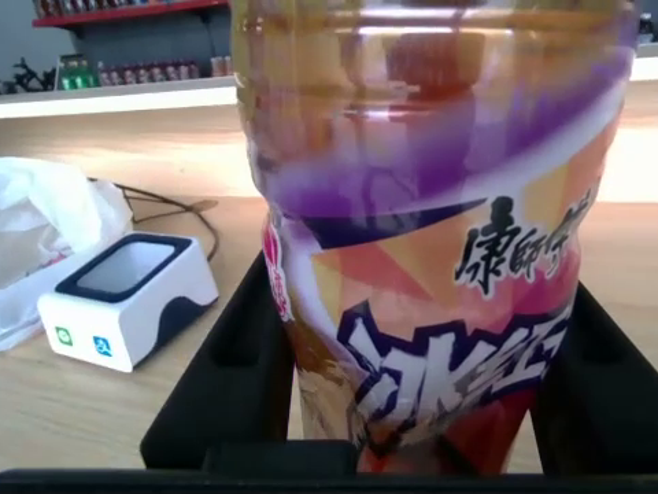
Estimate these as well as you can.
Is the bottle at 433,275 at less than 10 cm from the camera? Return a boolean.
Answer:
True
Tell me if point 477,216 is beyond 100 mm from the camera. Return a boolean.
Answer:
False
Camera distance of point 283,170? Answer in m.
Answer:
Roughly 0.07 m
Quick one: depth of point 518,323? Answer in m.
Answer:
Roughly 0.07 m
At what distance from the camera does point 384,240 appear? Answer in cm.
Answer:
Roughly 6 cm
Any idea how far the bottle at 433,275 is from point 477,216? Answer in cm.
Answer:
Roughly 1 cm
